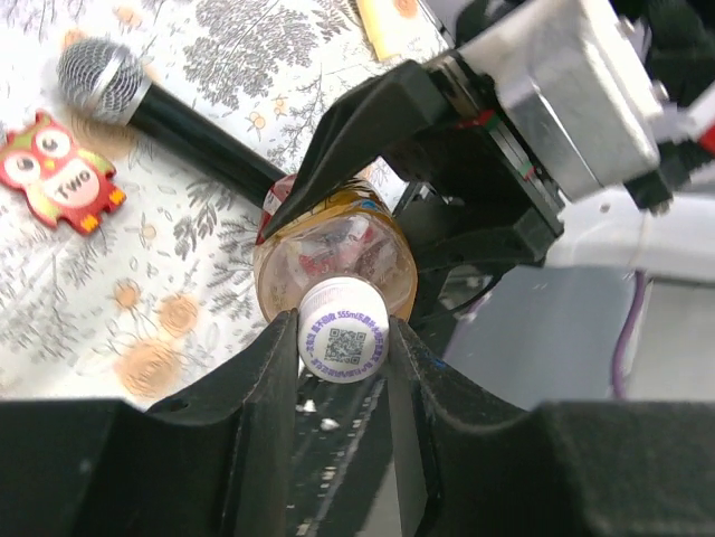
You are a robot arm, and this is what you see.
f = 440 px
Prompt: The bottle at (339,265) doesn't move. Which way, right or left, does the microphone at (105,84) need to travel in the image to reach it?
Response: Right

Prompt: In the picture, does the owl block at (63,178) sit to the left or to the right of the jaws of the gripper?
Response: Left

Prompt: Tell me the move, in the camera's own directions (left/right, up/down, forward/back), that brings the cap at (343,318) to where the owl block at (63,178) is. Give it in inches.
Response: 7 in to the left, 3 in up, 5 in forward

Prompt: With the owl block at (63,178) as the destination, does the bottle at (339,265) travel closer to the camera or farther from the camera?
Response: Farther

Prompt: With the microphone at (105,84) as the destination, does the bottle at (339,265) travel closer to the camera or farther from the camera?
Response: Farther

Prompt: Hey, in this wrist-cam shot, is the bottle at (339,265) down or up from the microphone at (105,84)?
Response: Down

